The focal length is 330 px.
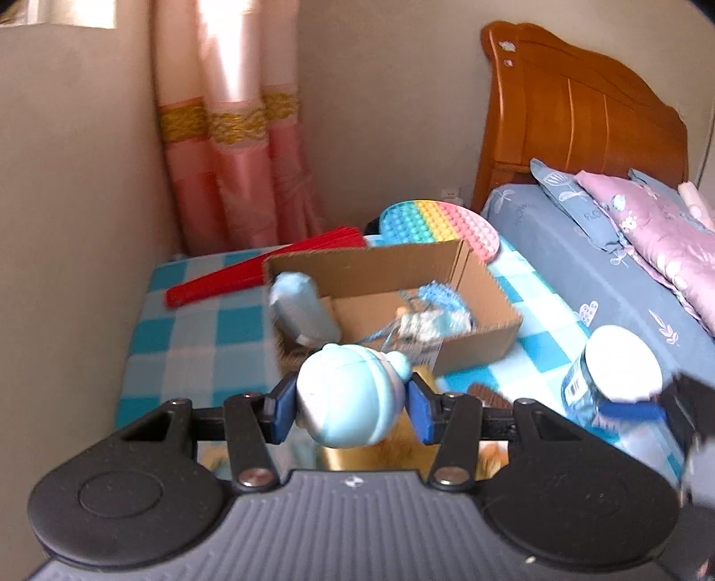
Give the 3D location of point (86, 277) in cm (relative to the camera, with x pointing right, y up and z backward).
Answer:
(-25.5, 2.2, -24.4)

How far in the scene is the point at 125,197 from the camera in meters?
0.336

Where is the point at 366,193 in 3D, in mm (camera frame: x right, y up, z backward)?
(47, 390, -1178)

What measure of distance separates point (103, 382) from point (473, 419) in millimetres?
327

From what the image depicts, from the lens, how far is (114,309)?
29.6 centimetres

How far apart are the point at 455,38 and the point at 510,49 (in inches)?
7.64

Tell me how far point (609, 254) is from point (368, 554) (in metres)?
1.019

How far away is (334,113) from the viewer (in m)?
0.954

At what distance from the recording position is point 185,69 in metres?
0.376

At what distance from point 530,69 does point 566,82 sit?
0.203m

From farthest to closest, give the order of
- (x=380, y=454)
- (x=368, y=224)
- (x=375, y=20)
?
(x=368, y=224) > (x=375, y=20) > (x=380, y=454)

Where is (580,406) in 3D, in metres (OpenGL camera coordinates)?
(0.224, -0.104, -0.260)

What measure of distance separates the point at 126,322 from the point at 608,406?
51.6 cm

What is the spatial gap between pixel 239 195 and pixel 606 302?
32.11 inches

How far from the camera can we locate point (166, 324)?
0.353m

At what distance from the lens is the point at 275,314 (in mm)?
260

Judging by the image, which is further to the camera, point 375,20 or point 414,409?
point 375,20

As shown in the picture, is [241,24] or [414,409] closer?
[414,409]

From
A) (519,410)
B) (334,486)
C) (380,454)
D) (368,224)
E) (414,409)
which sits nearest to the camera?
(334,486)

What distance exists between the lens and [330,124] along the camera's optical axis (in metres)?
0.980

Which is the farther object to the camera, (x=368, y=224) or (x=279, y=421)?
(x=368, y=224)

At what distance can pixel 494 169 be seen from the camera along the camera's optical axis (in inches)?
39.55

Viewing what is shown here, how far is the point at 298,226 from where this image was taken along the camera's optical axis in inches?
26.71
